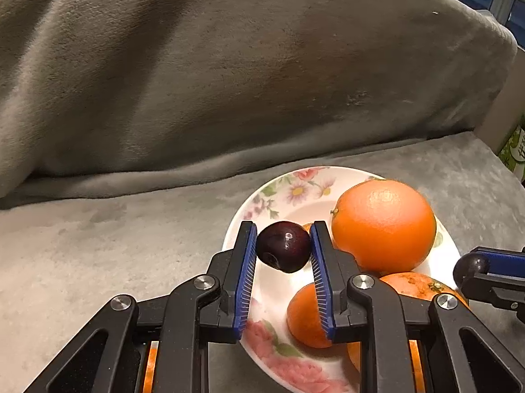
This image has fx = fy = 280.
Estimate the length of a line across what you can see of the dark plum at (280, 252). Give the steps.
True span ≈ 2.1 cm
Edge pixels: (274, 269), (293, 222)
Span in the image = sqrt((293 - 274)^2 + (269 - 222)^2) = 51 px
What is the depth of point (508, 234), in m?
0.237
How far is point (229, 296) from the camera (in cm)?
7.4
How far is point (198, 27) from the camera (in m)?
0.153
